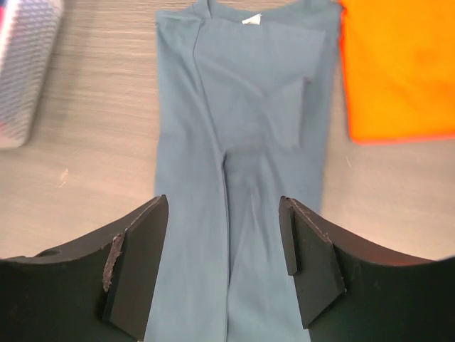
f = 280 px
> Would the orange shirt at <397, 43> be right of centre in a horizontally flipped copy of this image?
no
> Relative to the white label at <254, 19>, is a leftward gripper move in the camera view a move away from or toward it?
away from
